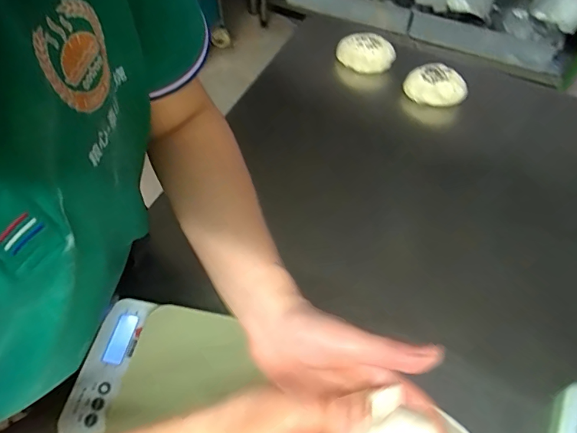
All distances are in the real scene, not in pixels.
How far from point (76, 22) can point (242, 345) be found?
0.322 metres

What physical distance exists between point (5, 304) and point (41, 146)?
89 millimetres

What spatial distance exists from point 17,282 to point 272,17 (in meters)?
2.150

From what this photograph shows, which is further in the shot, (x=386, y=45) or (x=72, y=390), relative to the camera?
(x=386, y=45)

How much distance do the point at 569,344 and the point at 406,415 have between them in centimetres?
86.8

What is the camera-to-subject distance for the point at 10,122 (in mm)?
200

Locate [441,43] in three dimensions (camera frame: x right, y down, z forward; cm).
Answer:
(63.4, -71.5, 181.9)

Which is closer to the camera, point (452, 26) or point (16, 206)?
point (16, 206)

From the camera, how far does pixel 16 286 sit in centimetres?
23.3

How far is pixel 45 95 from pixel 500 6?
77.80 inches

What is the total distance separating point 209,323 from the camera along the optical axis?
1.512 ft

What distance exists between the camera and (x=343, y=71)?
742 mm

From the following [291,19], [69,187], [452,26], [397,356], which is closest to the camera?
[69,187]

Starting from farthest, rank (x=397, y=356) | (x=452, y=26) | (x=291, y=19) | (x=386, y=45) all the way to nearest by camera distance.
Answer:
(x=291, y=19) > (x=452, y=26) > (x=386, y=45) > (x=397, y=356)

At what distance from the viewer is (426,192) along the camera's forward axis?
5.028 ft

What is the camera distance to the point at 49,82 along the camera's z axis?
0.213m

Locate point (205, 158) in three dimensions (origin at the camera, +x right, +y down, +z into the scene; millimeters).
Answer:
(-69, -48, 365)

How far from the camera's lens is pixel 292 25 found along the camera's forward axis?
6.998 feet

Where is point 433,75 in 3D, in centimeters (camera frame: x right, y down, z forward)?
(22.1, -21.5, 67.1)

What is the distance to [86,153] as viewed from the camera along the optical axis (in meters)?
0.242

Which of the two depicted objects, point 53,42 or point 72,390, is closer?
point 53,42

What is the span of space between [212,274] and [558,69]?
198.5cm

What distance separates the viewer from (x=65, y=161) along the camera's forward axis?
0.231 meters
